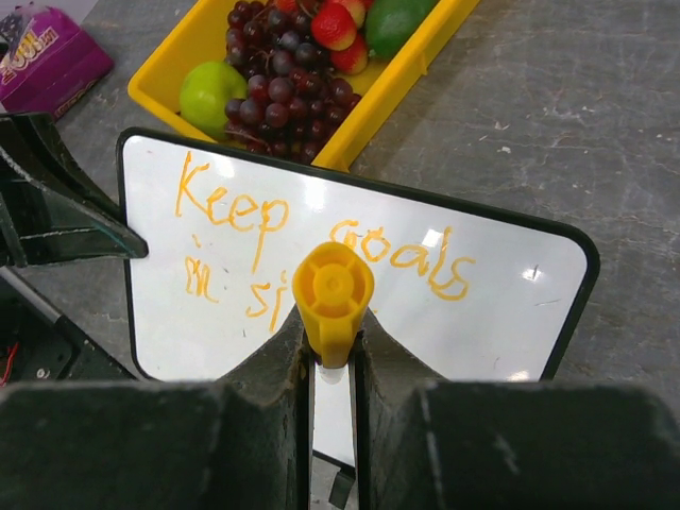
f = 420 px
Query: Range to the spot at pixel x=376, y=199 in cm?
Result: 22.5
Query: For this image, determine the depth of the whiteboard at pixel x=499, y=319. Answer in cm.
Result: 22.0
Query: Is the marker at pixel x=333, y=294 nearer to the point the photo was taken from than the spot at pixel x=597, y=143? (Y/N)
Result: Y
